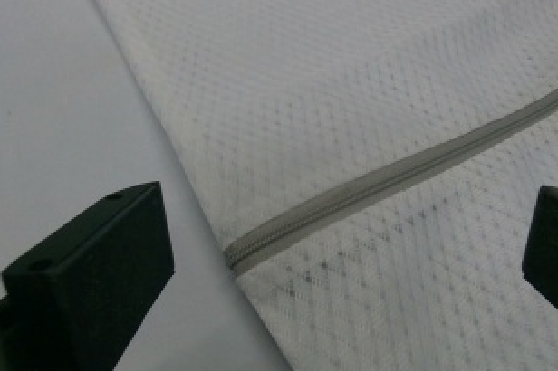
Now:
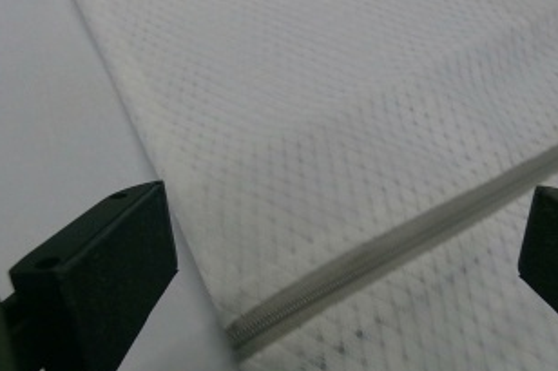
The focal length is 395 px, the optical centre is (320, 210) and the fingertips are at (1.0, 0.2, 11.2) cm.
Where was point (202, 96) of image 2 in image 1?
[203, 64]
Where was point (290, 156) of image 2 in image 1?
[282, 113]
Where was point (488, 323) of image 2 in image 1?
[453, 251]
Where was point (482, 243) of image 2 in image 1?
[451, 186]
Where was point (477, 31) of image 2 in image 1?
[453, 12]
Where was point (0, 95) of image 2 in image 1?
[17, 62]
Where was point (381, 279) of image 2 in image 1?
[360, 211]
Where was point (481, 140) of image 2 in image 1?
[453, 103]
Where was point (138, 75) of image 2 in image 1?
[144, 46]
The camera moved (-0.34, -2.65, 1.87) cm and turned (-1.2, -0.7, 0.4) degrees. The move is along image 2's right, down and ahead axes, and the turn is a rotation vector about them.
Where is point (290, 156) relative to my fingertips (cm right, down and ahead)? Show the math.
Match in image 1: (282, 113)
Lens distortion: small
Corrected for the turn = (282, 113) rotated by (1.2, 0.7, -0.4) degrees = (286, 105)
Disparity in y = 105 − 156 = -51 px
Pixels from centre = 105 − 210 = -105 px
Depth = (focal length × move down − pixels from centre × move ahead) ÷ disparity = (395 × (-2.65) − (-105) × 1.87) ÷ (-51) = (-1046.75 − (-196.35)) ÷ (-51) = -850.4 ÷ (-51) = 16.7 cm
Right of the camera = (x − centre x) × depth ÷ focal length = (290 − 320) × 16.7 ÷ 395 = -1.3 cm
Down from the camera = (y − centre y) × depth ÷ focal length = (156 − 210) × 16.7 ÷ 395 = -2.3 cm
Offset = (right, down, depth) − fingertips = (-1.3, -2.3, 16.7) − (1.0, 0.2, 11.2) = (-2.3, -2.5, 5.5) cm
Would the fingertips close on that exact spot? no
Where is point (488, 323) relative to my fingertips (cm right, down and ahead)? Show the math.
Match in image 1: (453, 251)
Lens distortion: small
Corrected for the turn = (453, 251) rotated by (1.2, 0.7, -0.4) degrees = (458, 242)
Disparity in y = 242 − 323 = -81 px
Pixels from centre = 242 − 210 = 32 px
Depth = (focal length × move down − pixels from centre × move ahead) ÷ disparity = (395 × (-2.65) − 32 × 1.87) ÷ (-81) = (-1046.75 − 59.84) ÷ (-81) = -1106.59 ÷ (-81) = 13.7 cm
Right of the camera = (x − centre x) × depth ÷ focal length = (488 − 320) × 13.7 ÷ 395 = 5.8 cm
Down from the camera = (y − centre y) × depth ÷ focal length = (323 − 210) × 13.7 ÷ 395 = 3.9 cm
Offset = (right, down, depth) − fingertips = (5.8, 3.9, 13.7) − (1.0, 0.2, 11.2) = (4.8, 3.7, 2.5) cm
Would the fingertips close on that exact spot? no
